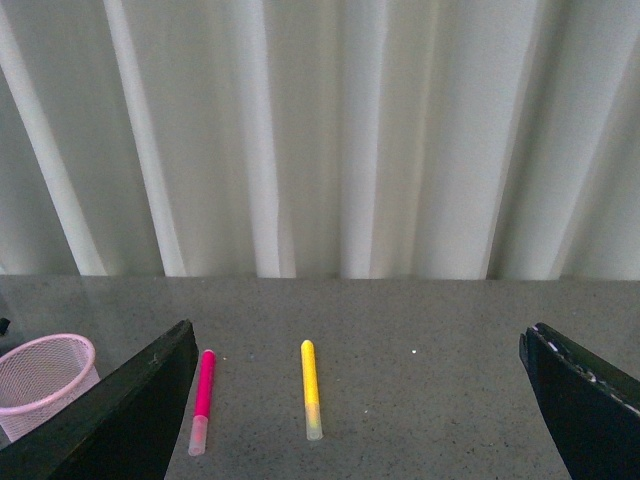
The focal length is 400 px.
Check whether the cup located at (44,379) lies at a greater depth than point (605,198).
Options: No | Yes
No
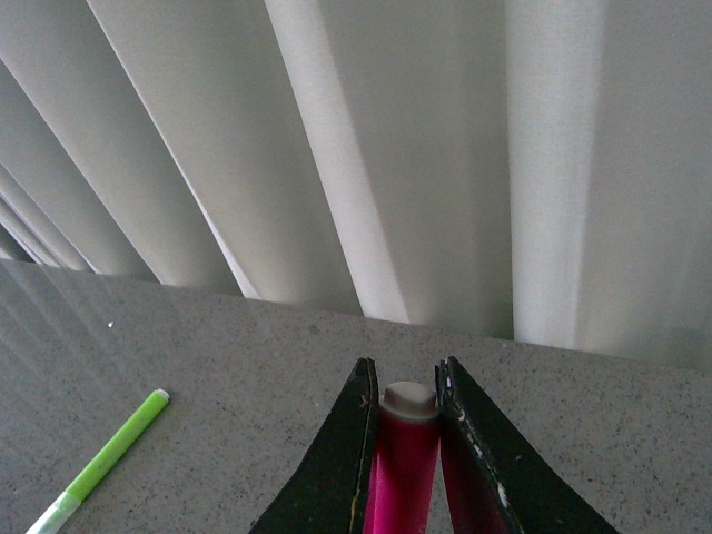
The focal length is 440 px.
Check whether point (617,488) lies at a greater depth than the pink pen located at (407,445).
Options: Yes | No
Yes
